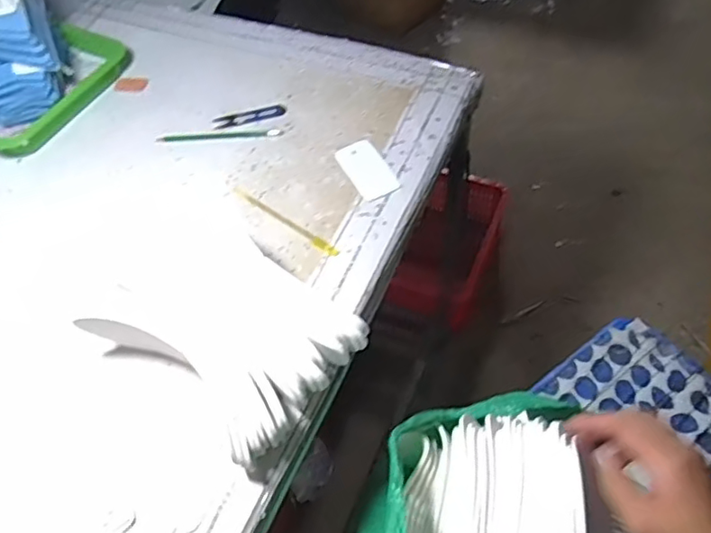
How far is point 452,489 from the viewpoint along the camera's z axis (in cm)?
58.0

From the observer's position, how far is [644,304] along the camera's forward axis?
1.637 meters

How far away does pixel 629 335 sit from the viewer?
0.933 meters

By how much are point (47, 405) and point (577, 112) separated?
6.470ft

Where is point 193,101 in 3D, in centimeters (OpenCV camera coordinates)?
(-25.5, -26.0, 92.0)

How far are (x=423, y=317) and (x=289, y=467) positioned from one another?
3.321ft

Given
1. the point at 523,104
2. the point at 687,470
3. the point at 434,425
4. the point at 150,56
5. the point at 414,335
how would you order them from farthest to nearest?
the point at 523,104
the point at 414,335
the point at 150,56
the point at 434,425
the point at 687,470

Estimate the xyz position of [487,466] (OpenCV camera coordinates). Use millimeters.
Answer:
(127, 194, 568)

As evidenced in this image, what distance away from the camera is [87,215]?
2.582 feet

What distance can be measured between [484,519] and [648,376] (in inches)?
19.08

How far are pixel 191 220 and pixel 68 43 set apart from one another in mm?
437

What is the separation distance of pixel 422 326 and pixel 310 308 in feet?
3.250

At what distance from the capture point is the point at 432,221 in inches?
61.20

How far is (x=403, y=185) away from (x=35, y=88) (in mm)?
550

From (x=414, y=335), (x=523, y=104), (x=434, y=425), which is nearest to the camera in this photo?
(x=434, y=425)

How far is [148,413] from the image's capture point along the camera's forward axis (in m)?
0.615

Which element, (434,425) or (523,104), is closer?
(434,425)

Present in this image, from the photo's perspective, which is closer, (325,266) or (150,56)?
(325,266)

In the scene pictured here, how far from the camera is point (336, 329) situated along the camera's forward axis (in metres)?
0.593

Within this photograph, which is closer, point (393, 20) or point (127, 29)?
point (127, 29)

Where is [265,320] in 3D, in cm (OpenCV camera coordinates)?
(-9.2, 5.5, 59.5)

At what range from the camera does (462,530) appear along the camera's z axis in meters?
0.549

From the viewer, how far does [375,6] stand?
2416mm
